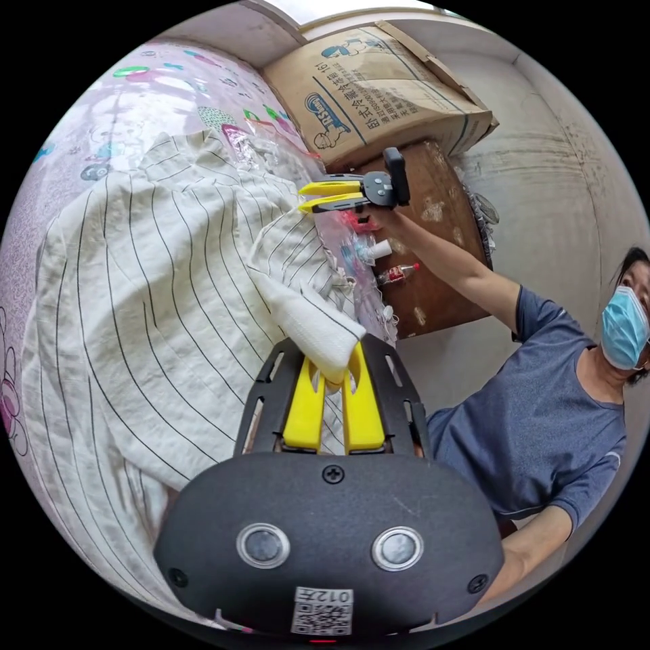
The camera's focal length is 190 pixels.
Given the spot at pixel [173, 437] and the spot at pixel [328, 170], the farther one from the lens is the spot at pixel [328, 170].
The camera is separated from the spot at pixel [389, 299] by 1087 millimeters.
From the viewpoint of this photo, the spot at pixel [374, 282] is 942 millimeters away.
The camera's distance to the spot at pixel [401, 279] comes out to 1002 millimeters.
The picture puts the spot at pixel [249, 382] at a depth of 231 millimeters.
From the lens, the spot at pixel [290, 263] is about 356 millimeters away.
